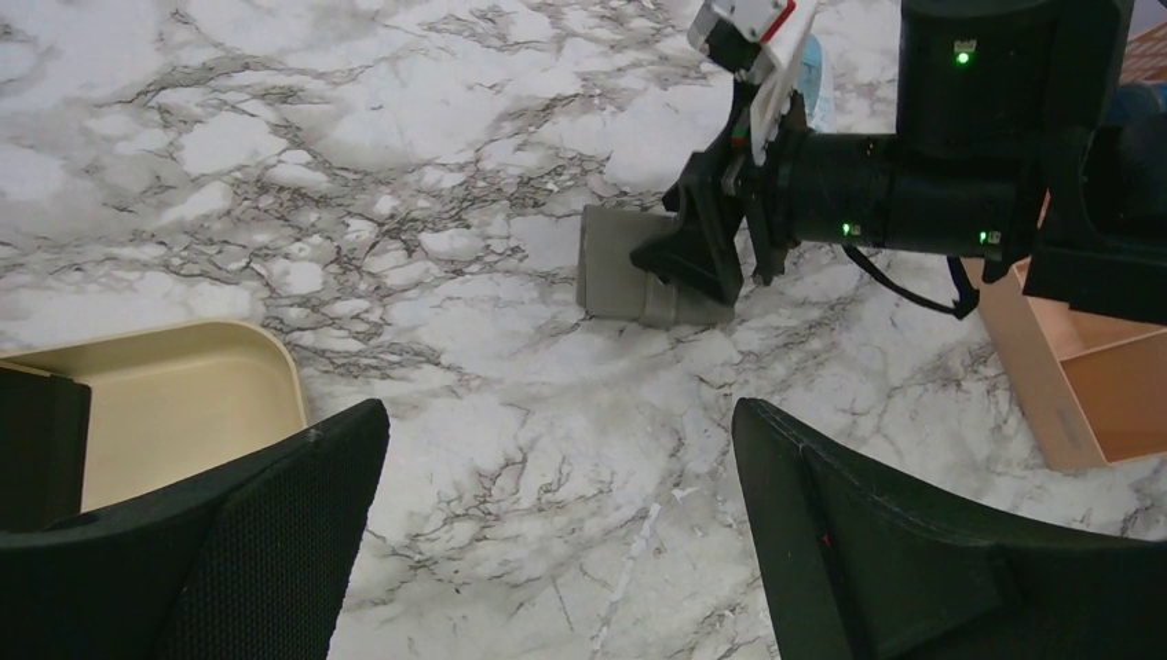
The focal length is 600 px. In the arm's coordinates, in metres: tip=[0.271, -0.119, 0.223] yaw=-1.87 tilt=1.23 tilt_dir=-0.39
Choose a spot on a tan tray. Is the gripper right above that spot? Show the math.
Tan tray: pixel (196, 381)
Spot straight below the gripper: (471, 489)
Gap right in the picture: about -0.149 m
Gap up in the picture: about 0.051 m
Picture right, in the arm's axes = (cos(yaw), sin(yaw)) = (cos(-1.87), sin(-1.87)) = (-0.295, -0.956)
Picture up, in the arm's axes = (-sin(yaw), cos(yaw)) = (0.956, -0.295)
Move = gap right * picture right + gap up * picture up = -0.149 * (-0.295, -0.956) + 0.051 * (0.956, -0.295) = (0.093, 0.127) m
Goal = tip + move = (0.271, -0.119) + (0.093, 0.127) = (0.364, 0.008) m
Length of the move = sqrt(0.093^2 + 0.127^2) = 0.157 m
Lined up (within 0.02 m)? 0.157 >= 0.02, so no
